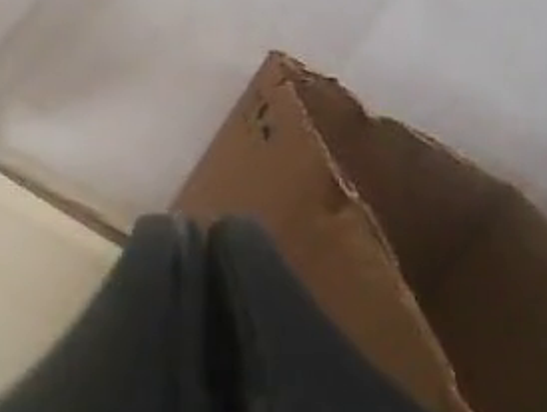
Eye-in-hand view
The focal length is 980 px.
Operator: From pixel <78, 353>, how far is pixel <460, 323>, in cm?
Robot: 59.9 centimeters
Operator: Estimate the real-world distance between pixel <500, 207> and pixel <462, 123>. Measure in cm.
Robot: 7.5 centimeters
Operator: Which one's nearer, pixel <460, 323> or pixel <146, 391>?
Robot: pixel <146, 391>
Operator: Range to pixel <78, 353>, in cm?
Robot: 8.5 centimeters
